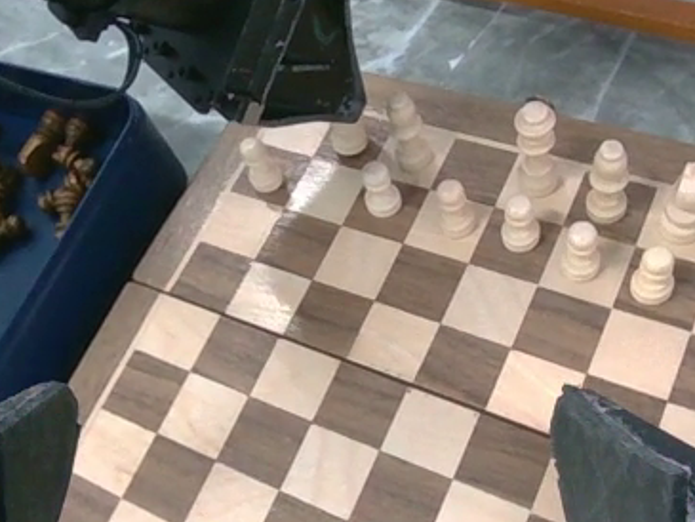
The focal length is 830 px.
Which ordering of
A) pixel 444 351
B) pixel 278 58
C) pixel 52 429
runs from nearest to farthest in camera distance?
pixel 52 429
pixel 278 58
pixel 444 351

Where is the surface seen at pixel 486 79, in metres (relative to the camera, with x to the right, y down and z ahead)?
(0.072, -0.093, 0.431)

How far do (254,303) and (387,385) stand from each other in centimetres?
7.3

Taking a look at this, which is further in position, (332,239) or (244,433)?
(332,239)

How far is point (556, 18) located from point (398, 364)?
218 mm

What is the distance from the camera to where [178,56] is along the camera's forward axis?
0.302 metres

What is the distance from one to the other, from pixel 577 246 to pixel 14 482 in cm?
24.3

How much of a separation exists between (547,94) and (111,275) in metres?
0.232

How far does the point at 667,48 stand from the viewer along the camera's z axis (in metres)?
0.414

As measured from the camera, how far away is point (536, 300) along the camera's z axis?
336 millimetres

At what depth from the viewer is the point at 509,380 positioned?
12.70 inches

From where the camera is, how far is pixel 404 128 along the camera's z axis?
1.186 feet

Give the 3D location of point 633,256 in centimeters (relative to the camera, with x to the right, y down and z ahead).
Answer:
(11.6, -0.2, 33.6)

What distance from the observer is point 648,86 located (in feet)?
1.332

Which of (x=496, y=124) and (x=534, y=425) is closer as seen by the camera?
(x=534, y=425)

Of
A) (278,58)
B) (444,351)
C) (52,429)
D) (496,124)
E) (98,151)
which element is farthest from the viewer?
(98,151)

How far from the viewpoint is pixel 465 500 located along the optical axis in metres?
0.303

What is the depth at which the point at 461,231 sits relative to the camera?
356 mm

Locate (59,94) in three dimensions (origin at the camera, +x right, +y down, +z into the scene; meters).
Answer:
(-0.152, -0.087, 0.439)

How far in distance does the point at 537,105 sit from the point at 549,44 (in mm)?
121

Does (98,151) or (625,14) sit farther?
(98,151)

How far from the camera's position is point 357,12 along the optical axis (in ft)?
1.563

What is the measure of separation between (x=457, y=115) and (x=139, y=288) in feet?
0.555
